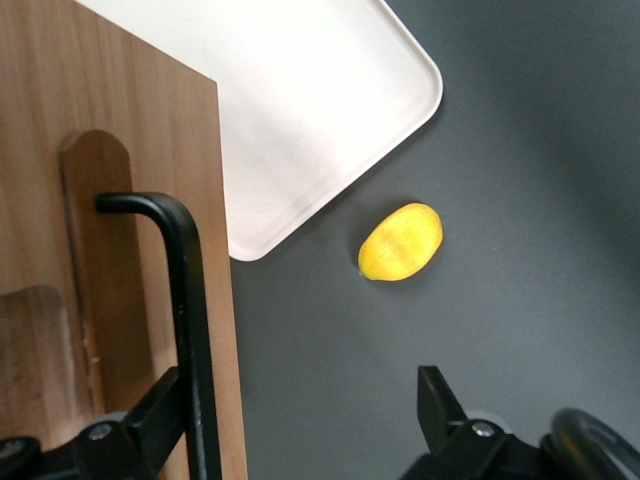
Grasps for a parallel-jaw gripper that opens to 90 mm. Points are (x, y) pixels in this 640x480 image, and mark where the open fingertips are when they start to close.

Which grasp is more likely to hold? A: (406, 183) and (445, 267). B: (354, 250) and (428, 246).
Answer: A

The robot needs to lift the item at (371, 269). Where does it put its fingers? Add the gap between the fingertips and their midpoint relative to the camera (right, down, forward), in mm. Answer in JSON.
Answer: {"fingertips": [[371, 214], [427, 269]], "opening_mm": 75, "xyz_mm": [72, 2, 368]}

